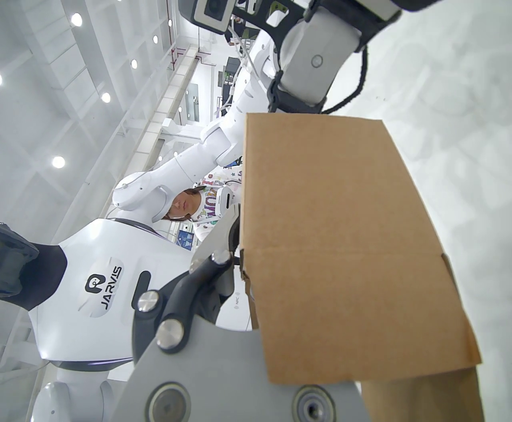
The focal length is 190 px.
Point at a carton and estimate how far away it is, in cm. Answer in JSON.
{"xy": [336, 240], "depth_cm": 6.6}
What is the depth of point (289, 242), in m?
0.066
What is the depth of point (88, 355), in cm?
29.0
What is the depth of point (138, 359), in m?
0.055
